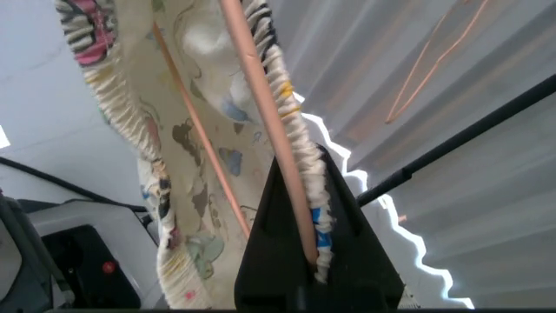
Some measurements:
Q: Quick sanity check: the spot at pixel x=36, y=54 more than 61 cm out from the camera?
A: yes
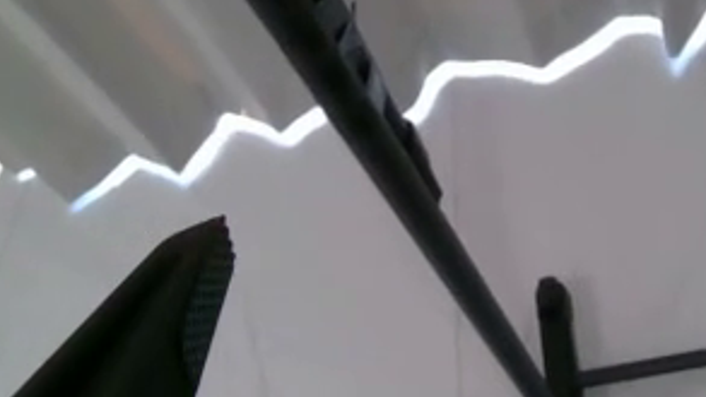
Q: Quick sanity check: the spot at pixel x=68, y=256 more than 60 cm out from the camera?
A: yes
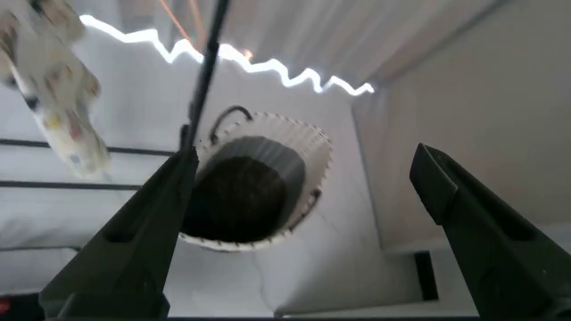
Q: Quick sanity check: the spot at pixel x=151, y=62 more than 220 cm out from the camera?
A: no
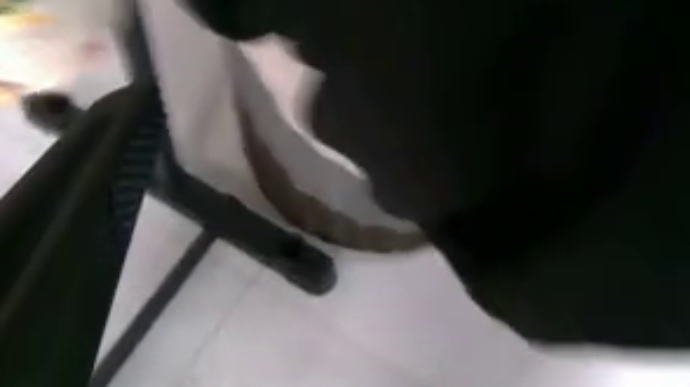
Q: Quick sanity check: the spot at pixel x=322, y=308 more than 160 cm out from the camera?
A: no
